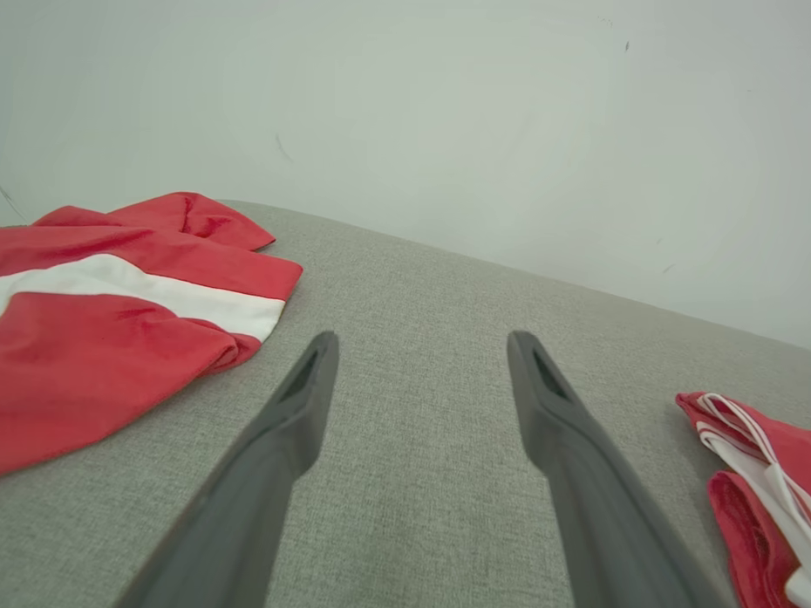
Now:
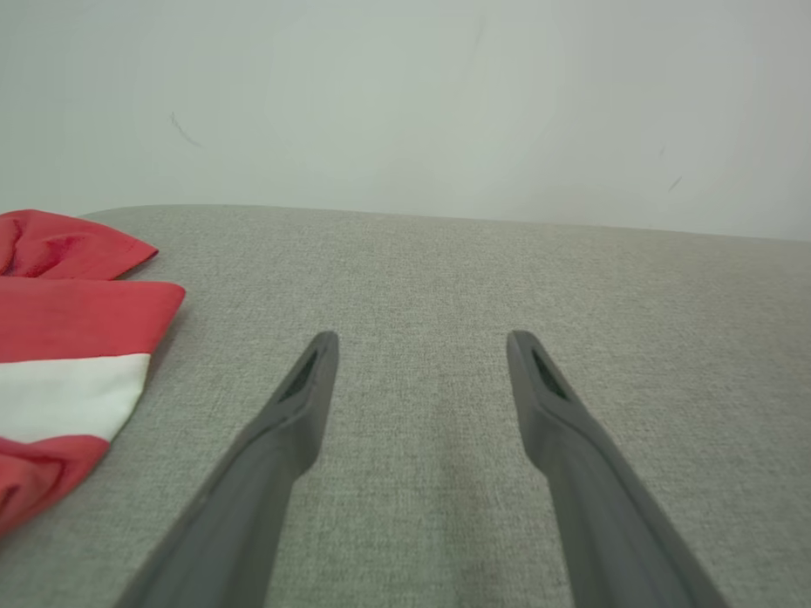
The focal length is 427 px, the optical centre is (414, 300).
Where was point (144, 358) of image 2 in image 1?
[282, 303]
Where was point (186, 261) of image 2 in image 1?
[292, 250]
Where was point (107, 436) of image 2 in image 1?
[260, 341]
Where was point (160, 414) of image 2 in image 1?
[287, 337]
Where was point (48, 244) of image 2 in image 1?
[208, 219]
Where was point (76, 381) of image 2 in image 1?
[245, 306]
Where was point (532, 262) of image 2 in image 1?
[531, 302]
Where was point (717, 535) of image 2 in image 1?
hidden
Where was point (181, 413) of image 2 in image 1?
[300, 339]
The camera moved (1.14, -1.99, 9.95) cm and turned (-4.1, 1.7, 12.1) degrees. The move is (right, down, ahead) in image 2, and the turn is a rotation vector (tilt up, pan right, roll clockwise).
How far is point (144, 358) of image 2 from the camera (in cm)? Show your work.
In image 1: (282, 303)
Lens distortion: small
With the camera's turn undone = (282, 303) rotated by (4.1, -1.7, -12.1) degrees = (268, 302)
Parallax in x = 268 − 144 = 124 px
Pixels from centre = 268 − 414 = -146 px
Depth = (focal length × move right − pixels from centre × move ahead) ÷ parallax = (427 × 1.14 − (-146) × 9.95) ÷ 124 = (486.78 − (-1452.7)) ÷ 124 = 1939.48 ÷ 124 = 15.6 cm
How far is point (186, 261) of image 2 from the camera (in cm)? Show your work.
In image 1: (292, 250)
Lens distortion: small
With the camera's turn undone = (292, 250) rotated by (4.1, -1.7, -12.1) degrees = (266, 247)
Parallax in x = 266 − 186 = 80 px
Pixels from centre = 266 − 414 = -148 px
Depth = (focal length × move right − pixels from centre × move ahead) ÷ parallax = (427 × 1.14 − (-148) × 9.95) ÷ 80 = (486.78 − (-1472.6)) ÷ 80 = 1959.38 ÷ 80 = 24.5 cm
